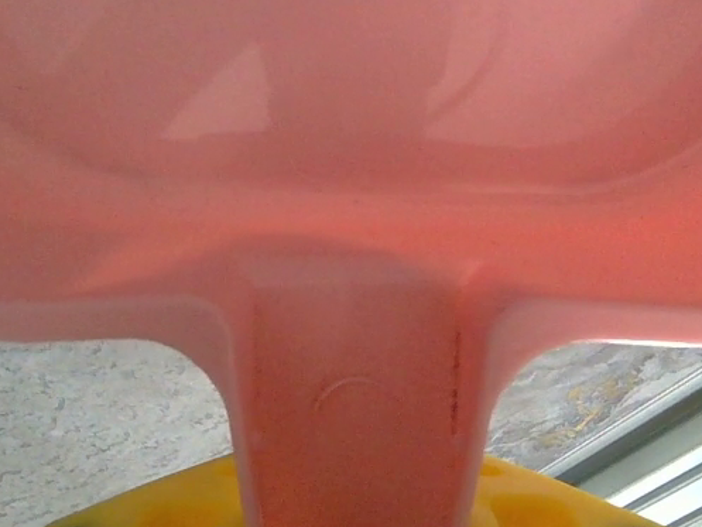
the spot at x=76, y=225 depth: 7 centimeters.
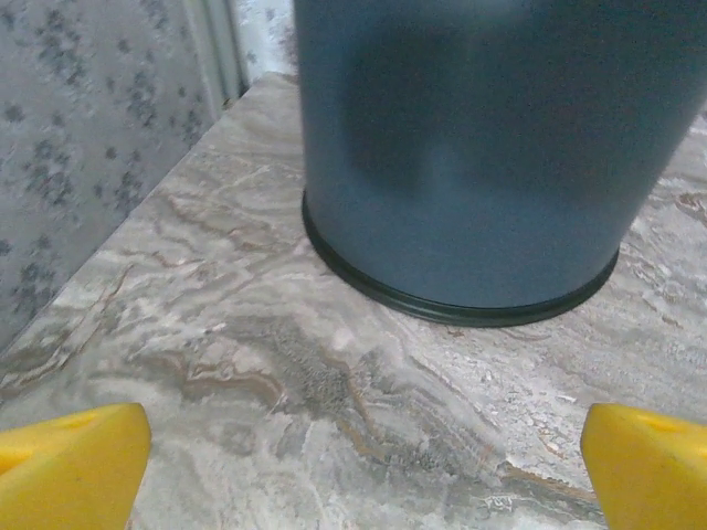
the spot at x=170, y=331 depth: 25 centimeters.
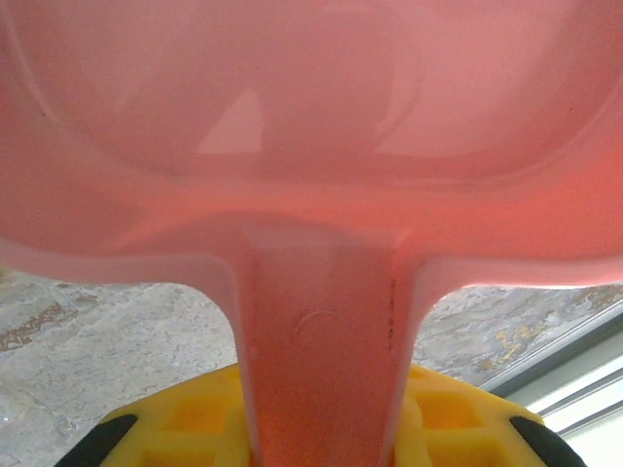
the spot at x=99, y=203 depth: 7 centimeters.
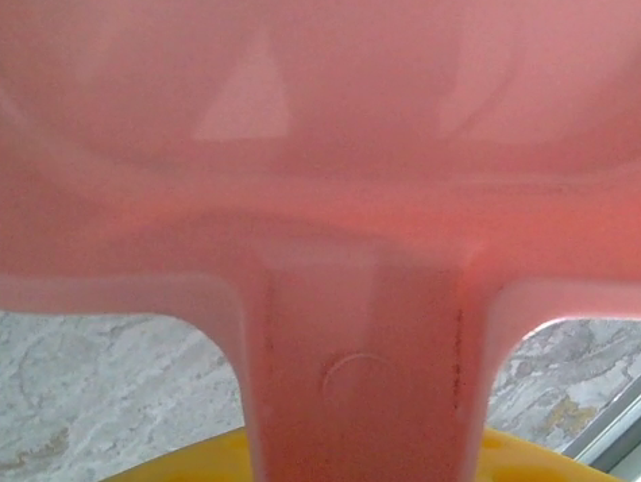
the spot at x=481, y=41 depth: 7 centimeters.
